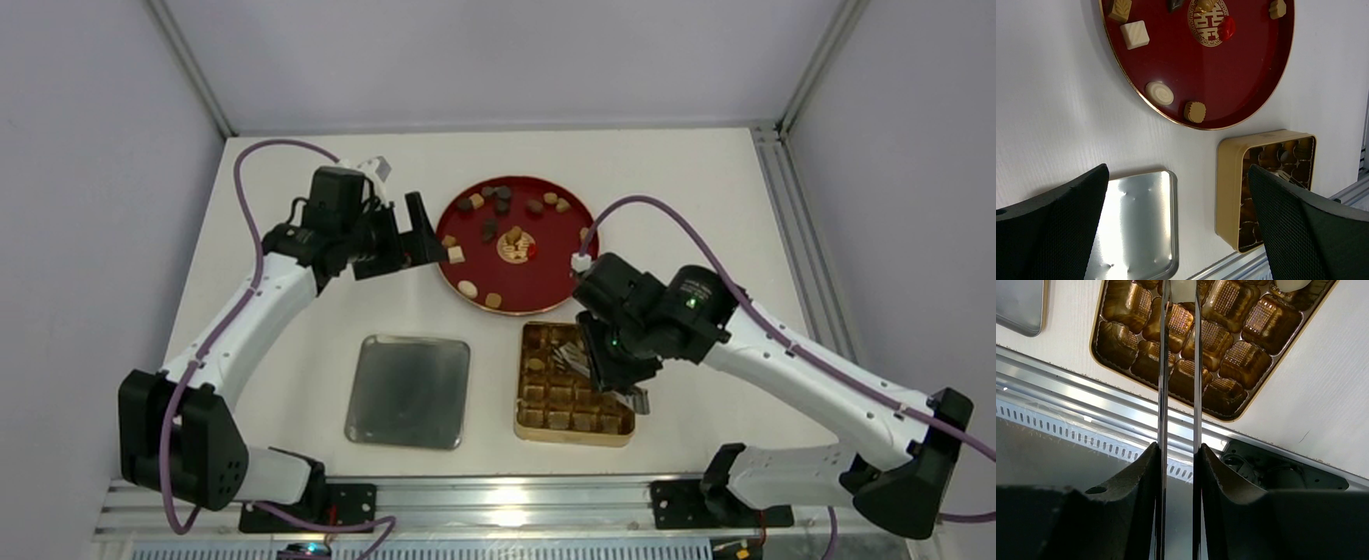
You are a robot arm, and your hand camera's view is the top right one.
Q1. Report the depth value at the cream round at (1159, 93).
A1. Approximately 285 millimeters

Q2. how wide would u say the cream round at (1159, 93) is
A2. Approximately 34 millimeters

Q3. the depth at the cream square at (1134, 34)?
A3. Approximately 255 millimeters

